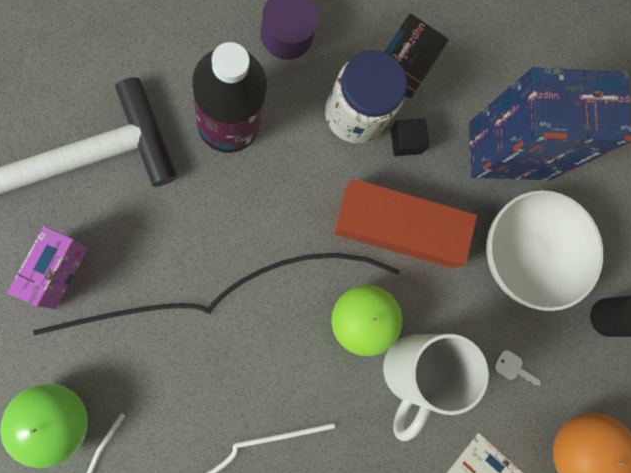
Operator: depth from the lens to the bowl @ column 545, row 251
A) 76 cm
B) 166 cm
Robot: A) 76 cm
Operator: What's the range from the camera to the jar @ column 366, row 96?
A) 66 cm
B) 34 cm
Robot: A) 66 cm
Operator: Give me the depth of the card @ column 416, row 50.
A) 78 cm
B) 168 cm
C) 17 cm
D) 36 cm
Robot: A) 78 cm
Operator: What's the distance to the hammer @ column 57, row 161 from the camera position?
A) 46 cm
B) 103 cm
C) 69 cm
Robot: C) 69 cm
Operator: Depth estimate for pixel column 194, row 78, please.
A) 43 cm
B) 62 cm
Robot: B) 62 cm
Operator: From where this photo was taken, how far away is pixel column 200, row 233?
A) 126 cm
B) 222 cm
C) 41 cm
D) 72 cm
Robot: D) 72 cm
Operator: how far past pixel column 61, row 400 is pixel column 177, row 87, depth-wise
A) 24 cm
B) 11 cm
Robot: B) 11 cm
